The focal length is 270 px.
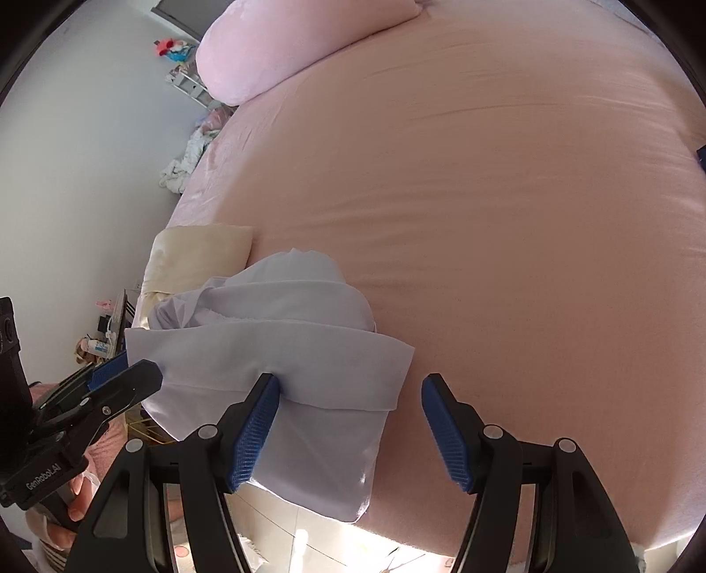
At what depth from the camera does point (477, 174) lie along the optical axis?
169mm

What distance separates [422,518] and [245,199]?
1.438 ft

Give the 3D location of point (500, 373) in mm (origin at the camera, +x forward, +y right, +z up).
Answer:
(124, 76, -35)

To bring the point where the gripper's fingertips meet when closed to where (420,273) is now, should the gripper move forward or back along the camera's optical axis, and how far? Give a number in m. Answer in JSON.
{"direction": "forward", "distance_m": 0.041}

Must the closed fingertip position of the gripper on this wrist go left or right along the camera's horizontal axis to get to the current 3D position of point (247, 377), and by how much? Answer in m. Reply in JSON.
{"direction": "left", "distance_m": 0.052}

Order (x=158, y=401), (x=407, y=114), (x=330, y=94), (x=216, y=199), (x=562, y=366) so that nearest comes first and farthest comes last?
(x=562, y=366) < (x=158, y=401) < (x=407, y=114) < (x=330, y=94) < (x=216, y=199)

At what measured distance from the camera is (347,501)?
0.11 m

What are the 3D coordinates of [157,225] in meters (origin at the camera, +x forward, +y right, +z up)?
(1.494, -1.381, 0.573)

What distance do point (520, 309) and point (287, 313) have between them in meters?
0.12

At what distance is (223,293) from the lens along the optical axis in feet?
0.48

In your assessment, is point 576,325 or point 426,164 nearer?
point 576,325

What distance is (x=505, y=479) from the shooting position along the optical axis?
0.05 metres

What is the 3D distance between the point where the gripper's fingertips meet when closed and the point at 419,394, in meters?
0.04

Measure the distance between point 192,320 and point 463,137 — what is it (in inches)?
9.79

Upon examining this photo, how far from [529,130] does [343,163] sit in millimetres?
190

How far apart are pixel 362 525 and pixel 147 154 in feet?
7.57

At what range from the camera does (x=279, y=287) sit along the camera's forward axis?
0.452 feet

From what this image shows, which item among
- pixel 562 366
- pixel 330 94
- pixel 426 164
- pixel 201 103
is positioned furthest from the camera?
pixel 201 103

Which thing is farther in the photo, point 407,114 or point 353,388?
point 407,114

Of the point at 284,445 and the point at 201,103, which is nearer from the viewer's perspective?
the point at 284,445

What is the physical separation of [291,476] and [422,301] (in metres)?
0.12

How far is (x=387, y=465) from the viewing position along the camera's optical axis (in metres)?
0.14

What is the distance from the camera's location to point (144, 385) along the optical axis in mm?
117

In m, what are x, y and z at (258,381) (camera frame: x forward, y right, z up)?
(0.104, -0.039, -0.031)

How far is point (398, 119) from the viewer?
0.794 ft

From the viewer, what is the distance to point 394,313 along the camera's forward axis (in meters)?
0.17

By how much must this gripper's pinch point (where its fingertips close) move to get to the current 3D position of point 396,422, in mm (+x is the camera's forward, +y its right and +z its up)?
(17, 24, -30)
